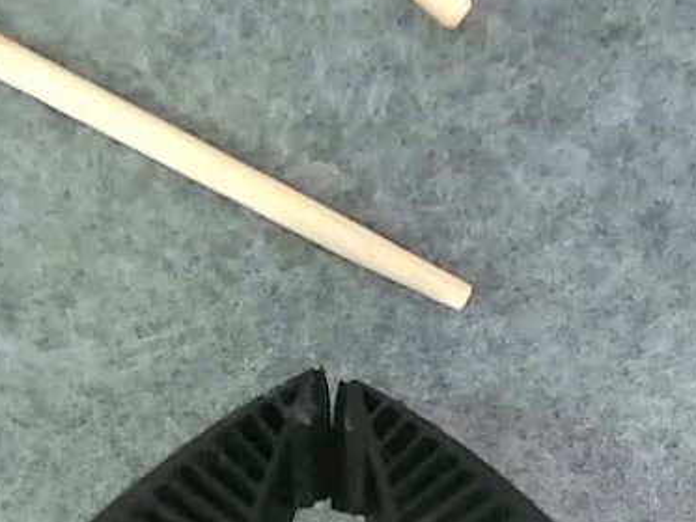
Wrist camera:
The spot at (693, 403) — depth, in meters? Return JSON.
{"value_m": 0.143}
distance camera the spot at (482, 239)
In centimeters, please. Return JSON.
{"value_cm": 13.5}
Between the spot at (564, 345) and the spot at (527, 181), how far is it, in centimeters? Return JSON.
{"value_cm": 2.8}
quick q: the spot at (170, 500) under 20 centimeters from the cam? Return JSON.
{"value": true}
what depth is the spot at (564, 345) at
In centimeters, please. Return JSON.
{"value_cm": 13.9}
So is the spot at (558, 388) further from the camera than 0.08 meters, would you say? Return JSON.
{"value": true}
